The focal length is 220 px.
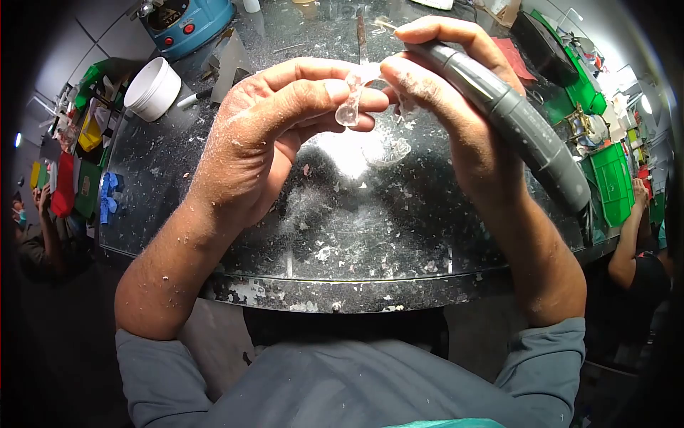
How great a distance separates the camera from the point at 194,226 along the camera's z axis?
0.117 meters

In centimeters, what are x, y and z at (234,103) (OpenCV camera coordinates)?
(-7.0, -6.5, 11.0)

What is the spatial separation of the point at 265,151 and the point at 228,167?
0.86 inches

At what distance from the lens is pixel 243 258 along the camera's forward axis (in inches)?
7.73

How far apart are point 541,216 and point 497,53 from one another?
123 mm

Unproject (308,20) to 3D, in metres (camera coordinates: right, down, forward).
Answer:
(-0.064, -0.303, 0.251)

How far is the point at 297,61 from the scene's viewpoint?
11.6 cm

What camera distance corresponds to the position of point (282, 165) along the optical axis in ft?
0.526

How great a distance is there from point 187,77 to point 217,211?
310 millimetres

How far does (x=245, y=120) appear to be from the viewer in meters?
0.093

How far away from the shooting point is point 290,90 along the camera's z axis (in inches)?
3.60

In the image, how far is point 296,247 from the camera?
19.9cm

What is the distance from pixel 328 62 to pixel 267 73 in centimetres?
4.1

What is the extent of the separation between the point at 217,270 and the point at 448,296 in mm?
243

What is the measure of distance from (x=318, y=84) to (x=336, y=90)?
0.011m

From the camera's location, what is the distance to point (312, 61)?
0.116 meters

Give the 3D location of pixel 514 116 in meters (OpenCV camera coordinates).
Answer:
(0.082, -0.046, 0.078)

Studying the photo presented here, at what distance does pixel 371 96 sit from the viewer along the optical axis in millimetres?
116
